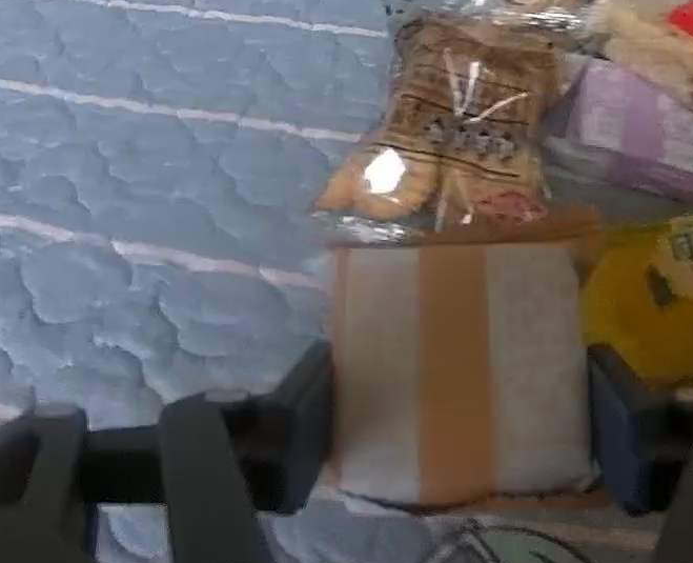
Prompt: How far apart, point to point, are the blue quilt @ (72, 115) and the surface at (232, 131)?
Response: 6.3 cm

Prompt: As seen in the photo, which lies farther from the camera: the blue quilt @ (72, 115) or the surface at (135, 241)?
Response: the blue quilt @ (72, 115)

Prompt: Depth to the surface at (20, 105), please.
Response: 27.6 cm

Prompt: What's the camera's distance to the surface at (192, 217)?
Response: 24.2 cm

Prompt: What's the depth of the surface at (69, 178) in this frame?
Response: 25.2 cm

